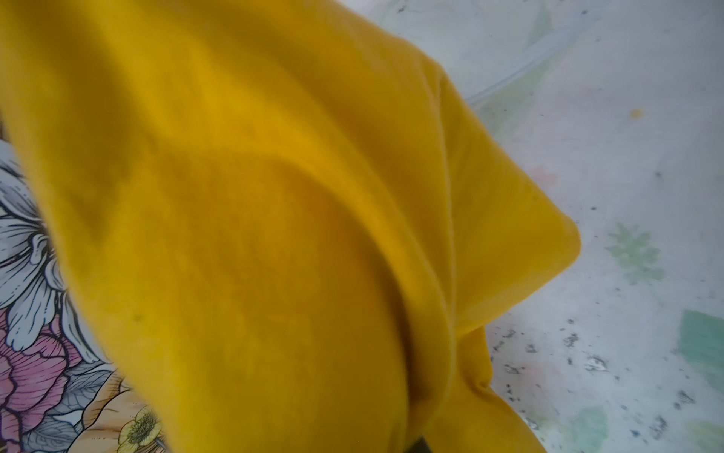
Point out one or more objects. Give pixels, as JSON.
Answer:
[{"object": "mustard-yellow cloth t-shirt", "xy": [255, 235]}]

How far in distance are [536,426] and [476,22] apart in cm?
29.6

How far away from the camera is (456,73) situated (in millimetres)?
226

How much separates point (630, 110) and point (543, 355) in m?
0.161

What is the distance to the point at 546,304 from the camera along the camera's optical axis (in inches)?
6.95

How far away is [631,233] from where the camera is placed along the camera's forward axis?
6.24 inches

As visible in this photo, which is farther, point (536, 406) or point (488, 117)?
point (488, 117)

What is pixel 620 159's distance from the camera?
16.5 cm

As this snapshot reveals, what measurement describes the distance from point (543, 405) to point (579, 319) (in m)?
0.060

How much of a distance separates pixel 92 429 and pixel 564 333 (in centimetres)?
54.2

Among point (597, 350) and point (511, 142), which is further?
point (511, 142)

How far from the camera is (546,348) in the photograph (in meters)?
0.174

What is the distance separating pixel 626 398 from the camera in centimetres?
15.3

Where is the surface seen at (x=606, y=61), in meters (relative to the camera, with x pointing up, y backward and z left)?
(0.100, -0.174, -0.174)

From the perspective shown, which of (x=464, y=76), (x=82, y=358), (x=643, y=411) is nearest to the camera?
(x=643, y=411)

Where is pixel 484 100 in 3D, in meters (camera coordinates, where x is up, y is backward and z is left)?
(0.092, -0.211, -0.110)

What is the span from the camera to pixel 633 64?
0.166 metres

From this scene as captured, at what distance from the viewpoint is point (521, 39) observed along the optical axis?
7.95 inches
